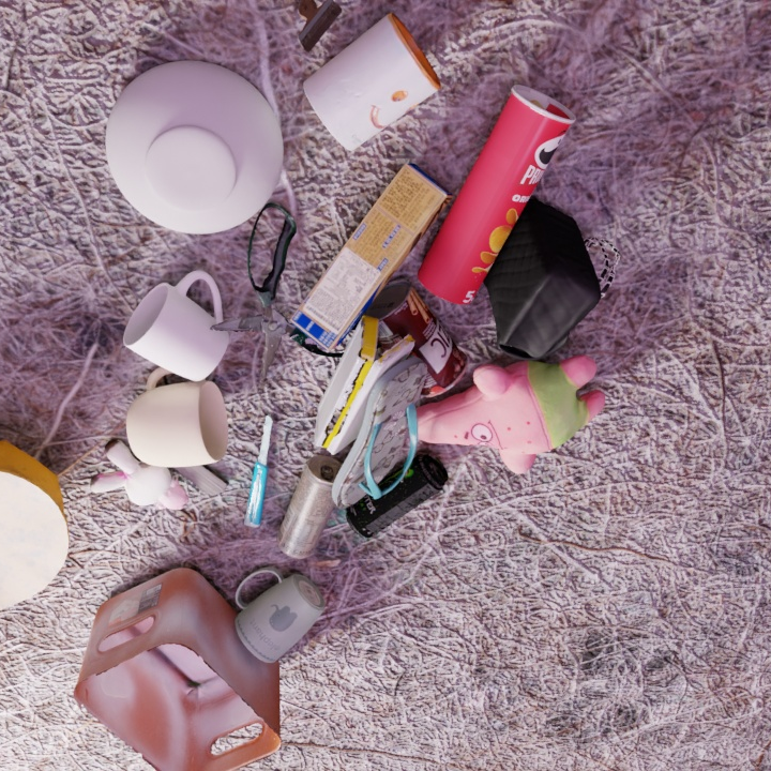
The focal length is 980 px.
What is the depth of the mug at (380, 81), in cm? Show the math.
Edge pixels: (319, 119), (419, 47)
Real size ≈ 11.7 cm
Size in pixels = √((419 − 319)² + (119 − 47)²) = 123 px
Distance = focal length × real size / size in pixels = 980 × 11.7 / 123 = 93.2 cm
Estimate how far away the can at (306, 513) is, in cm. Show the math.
Edge pixels: (331, 455), (290, 557)
Real size ≈ 13.9 cm
Size in pixels = √((331 − 290)² + (557 − 455)²) = 110 px
Distance = focal length × real size / size in pixels = 980 × 13.9 / 110 = 123.8 cm
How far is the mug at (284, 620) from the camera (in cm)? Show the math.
Edge pixels: (270, 567), (270, 662)
Real size ≈ 12.9 cm
Size in pixels = 662 − 567 = 95 px
Distance = focal length × real size / size in pixels = 980 × 12.9 / 95 = 133.1 cm
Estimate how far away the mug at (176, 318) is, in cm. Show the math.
Edge pixels: (209, 274), (160, 367)
Real size ≈ 11.5 cm
Size in pixels = √((209 − 160)² + (367 − 274)²) = 105 px
Distance = focal length × real size / size in pixels = 980 × 11.5 / 105 = 107.3 cm
